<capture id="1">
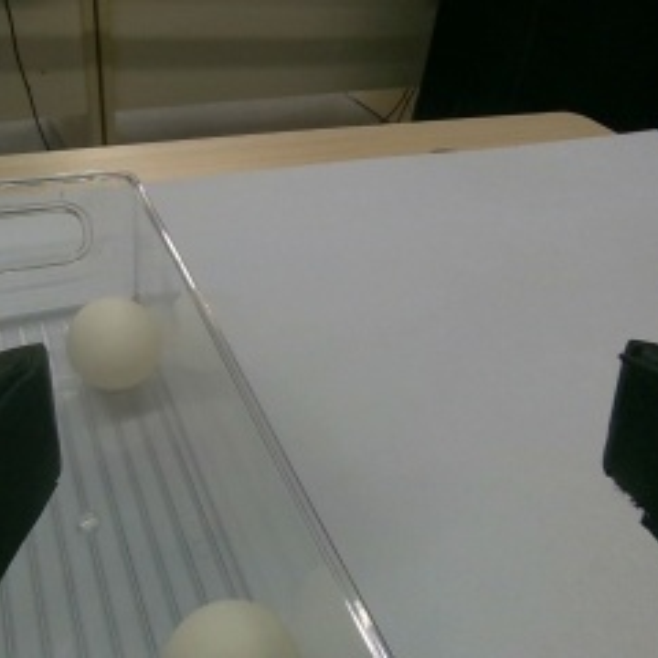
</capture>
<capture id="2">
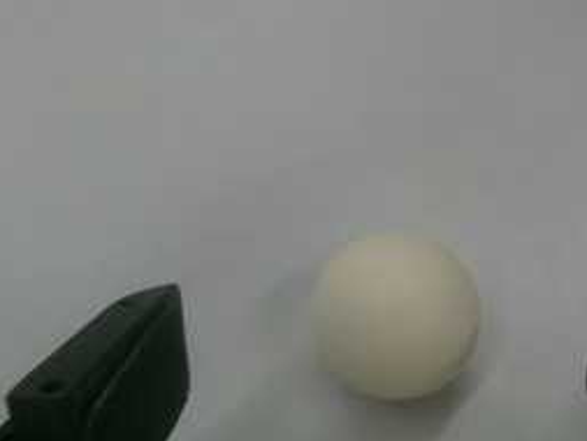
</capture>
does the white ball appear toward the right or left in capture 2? right
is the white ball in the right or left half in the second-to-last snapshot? left
